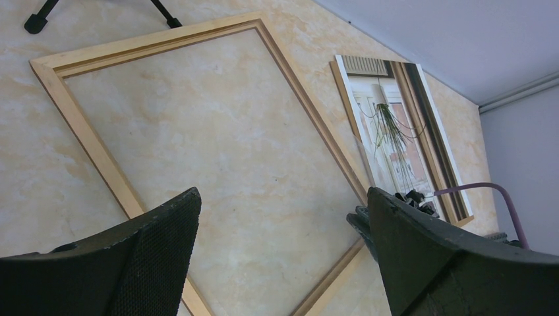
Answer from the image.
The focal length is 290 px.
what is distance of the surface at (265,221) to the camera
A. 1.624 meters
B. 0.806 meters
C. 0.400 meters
C
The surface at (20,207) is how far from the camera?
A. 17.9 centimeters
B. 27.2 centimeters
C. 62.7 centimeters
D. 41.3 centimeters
B
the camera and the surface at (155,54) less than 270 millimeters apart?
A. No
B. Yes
A
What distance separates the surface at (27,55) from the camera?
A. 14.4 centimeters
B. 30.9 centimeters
B
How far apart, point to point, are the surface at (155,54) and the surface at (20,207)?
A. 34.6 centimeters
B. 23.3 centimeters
B
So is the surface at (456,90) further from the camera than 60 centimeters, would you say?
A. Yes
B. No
A
